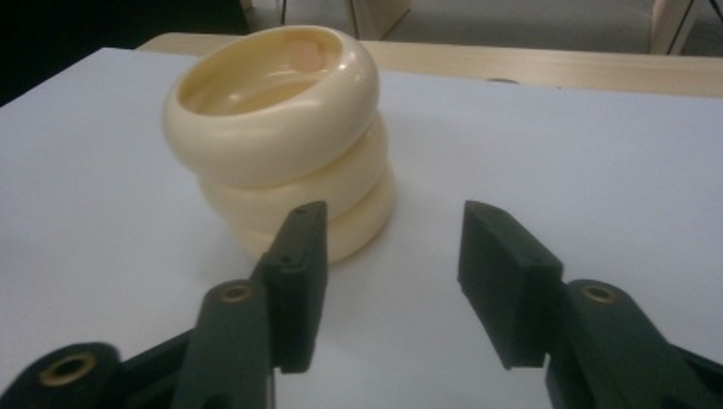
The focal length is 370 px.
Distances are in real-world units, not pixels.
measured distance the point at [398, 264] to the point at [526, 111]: 0.160m.
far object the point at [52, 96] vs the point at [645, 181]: The point at [52, 96].
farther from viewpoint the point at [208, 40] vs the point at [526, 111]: The point at [208, 40].
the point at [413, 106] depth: 0.306m.
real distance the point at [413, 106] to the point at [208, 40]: 0.391m.
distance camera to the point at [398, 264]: 0.207m.
